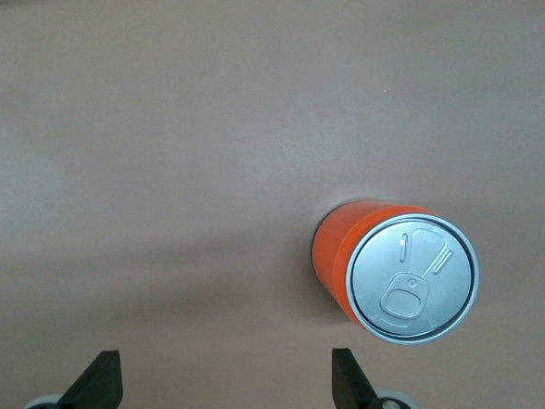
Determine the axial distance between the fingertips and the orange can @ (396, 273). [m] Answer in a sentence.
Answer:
The forward offset of the orange can @ (396, 273) from the gripper's fingertips along the tool axis is 0.273 m.
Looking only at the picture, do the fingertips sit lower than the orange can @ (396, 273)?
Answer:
Yes.
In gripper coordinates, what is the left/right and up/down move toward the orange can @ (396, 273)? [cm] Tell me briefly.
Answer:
The gripper should go 19.3 cm right and 3.3 cm down.
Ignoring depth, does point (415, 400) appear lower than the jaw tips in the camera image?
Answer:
Yes.
